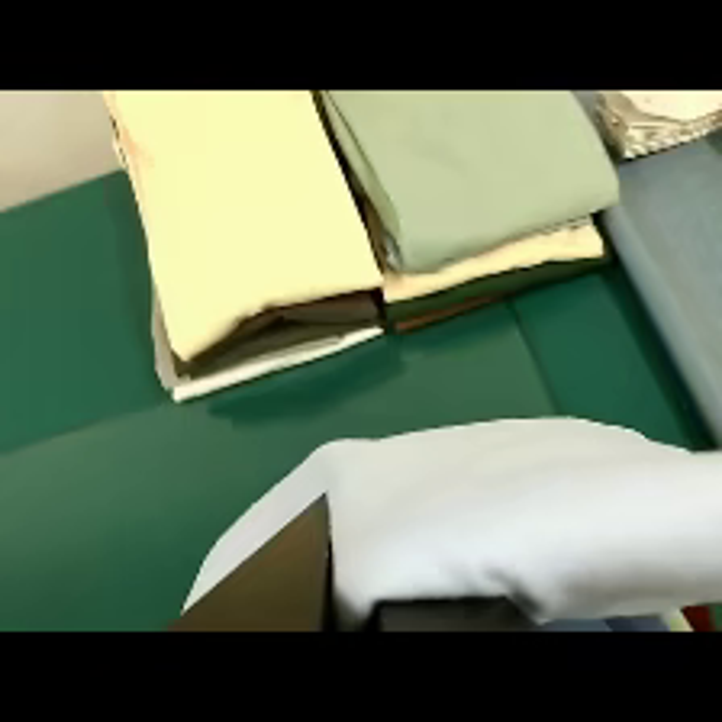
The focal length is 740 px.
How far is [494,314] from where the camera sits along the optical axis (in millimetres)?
538

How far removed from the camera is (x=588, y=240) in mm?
523

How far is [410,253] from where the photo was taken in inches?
19.92

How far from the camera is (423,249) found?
507 millimetres

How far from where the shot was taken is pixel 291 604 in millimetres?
113

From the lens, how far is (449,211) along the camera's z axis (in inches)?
20.07

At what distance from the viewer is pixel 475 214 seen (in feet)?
1.676

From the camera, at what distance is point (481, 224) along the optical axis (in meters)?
0.510

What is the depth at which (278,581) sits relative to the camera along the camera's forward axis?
119 mm
